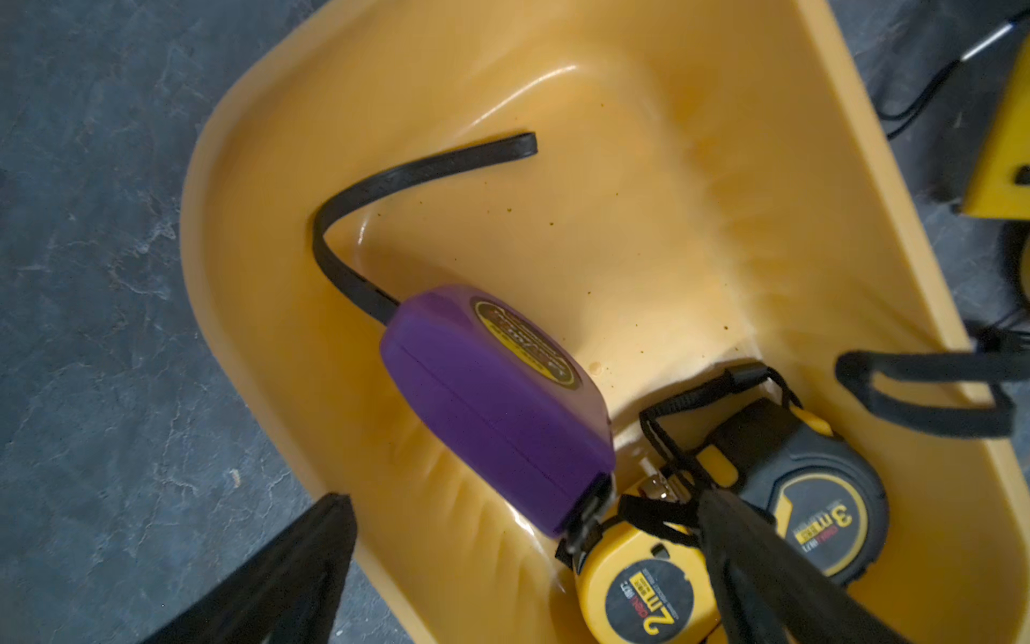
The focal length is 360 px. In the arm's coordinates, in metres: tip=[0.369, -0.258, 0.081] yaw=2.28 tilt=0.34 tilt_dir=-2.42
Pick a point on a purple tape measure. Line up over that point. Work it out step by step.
Purple tape measure: at (496, 413)
Spot straight below the gripper: (517, 414)
Error right in the picture ≈ -0.005 m
Error up in the picture ≈ 0.028 m
Picture right, in the arm's axes = (cos(yaw), sin(yaw)) = (cos(2.28), sin(2.28)) = (-0.651, 0.759)
Picture up, in the arm's axes = (-sin(yaw), cos(yaw)) = (-0.759, -0.651)
Move = error right × picture right + error up × picture up = -0.005 × (-0.651, 0.759) + 0.028 × (-0.759, -0.651) = (-0.018, -0.022) m
New position = tip + move = (0.369, -0.258) + (-0.018, -0.022) = (0.351, -0.280) m
Distance to move = √((-0.018)² + (-0.022)²) = 0.028 m
Already lined up (within 0.02 m)? 0.028 ≥ 0.02, so no
